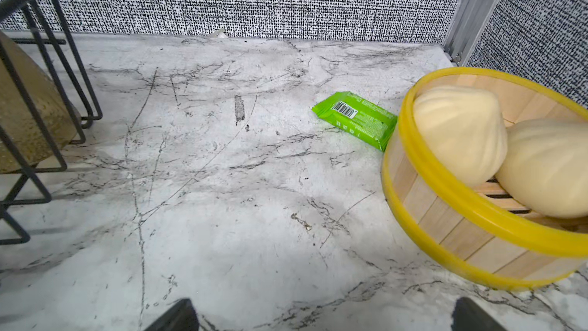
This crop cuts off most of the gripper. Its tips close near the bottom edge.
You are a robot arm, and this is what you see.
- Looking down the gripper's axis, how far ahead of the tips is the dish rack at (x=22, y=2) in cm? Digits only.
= 8.5
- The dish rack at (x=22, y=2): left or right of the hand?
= left
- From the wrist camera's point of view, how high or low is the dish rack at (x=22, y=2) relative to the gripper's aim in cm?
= up 10.0
